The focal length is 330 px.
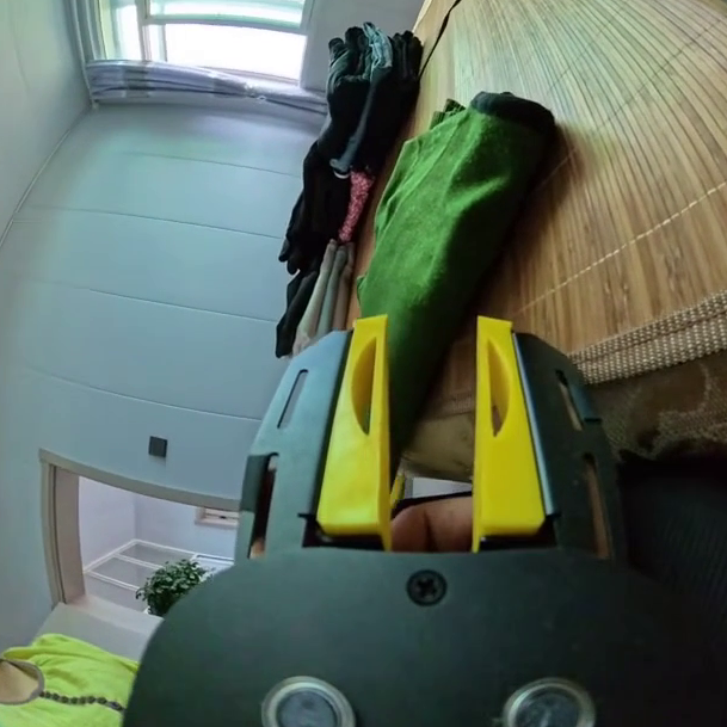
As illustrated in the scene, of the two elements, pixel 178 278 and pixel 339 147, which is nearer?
pixel 339 147

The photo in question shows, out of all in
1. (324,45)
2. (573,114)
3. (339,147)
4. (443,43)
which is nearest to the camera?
(573,114)

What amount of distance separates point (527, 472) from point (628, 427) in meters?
0.083

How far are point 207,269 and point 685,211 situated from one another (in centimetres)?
230.1

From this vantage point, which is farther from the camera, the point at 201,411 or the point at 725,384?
the point at 201,411

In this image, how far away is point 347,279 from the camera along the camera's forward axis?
1141mm

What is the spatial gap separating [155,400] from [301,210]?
1.408 m

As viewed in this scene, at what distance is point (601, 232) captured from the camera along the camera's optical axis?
11.3 centimetres

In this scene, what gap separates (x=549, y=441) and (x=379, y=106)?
0.843 m

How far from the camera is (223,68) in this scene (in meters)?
2.015

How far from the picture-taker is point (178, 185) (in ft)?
6.827

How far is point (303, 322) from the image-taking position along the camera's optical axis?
1.075 metres

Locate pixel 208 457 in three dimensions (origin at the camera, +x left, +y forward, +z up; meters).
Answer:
(0.886, 1.783, -0.527)

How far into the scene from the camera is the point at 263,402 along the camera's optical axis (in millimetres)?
1907

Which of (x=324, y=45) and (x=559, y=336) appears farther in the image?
(x=324, y=45)

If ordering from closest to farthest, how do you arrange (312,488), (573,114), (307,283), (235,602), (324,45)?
1. (235,602)
2. (312,488)
3. (573,114)
4. (307,283)
5. (324,45)

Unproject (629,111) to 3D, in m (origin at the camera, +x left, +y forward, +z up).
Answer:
(-0.114, 0.090, 0.115)

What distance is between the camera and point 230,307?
6.537 feet

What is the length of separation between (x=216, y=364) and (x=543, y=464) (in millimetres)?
2046

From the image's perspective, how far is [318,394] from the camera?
92 millimetres

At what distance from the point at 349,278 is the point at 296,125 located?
216.5 cm

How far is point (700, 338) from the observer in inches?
2.61

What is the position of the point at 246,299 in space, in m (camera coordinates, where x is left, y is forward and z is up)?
(0.738, 2.025, 0.385)
